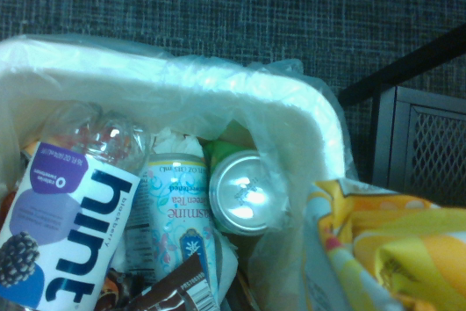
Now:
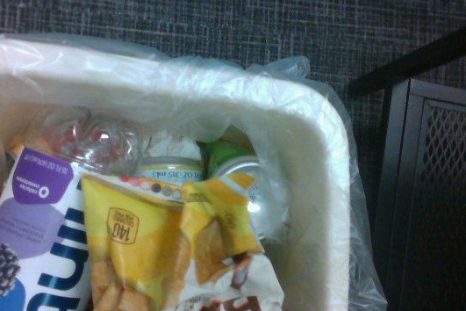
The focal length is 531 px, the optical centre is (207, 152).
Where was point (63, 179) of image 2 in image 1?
[79, 170]
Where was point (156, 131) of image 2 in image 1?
[161, 129]
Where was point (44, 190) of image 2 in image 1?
[61, 180]
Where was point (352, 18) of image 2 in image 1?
[339, 31]
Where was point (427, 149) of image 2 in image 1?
[416, 153]
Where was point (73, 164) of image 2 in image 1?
[87, 156]
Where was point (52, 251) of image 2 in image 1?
[69, 238]
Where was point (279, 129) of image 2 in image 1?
[278, 122]
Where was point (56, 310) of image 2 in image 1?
[73, 294]
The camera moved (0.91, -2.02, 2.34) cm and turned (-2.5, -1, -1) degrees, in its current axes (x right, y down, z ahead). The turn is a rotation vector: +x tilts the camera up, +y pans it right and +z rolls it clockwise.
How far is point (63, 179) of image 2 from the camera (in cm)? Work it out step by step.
Match in image 1: (79, 170)
Lens distortion: small
With the camera's turn undone = (79, 170) rotated by (2.5, 1, 1) degrees = (89, 145)
Parallax in y = 145 - 179 = -34 px
Pixels from centre = 145 - 152 = -7 px
Depth = (focal length * move down - pixels from centre * move ahead) / parallax = (531 * (-2.02) - (-7) * 2.34) / (-34) = (-1072.62 - (-16.38)) / (-34) = -1056.24 / (-34) = 31.1 cm
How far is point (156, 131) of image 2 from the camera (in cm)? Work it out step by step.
Match in image 1: (161, 129)
Lens distortion: small
With the camera's turn undone = (161, 129) rotated by (2.5, 1, 1) degrees = (171, 105)
Parallax in y = 105 - 131 = -26 px
Pixels from centre = 105 - 152 = -47 px
Depth = (focal length * move down - pixels from centre * move ahead) / parallax = (531 * (-2.02) - (-47) * 2.34) / (-26) = (-1072.62 - (-109.98)) / (-26) = -962.64 / (-26) = 37.0 cm
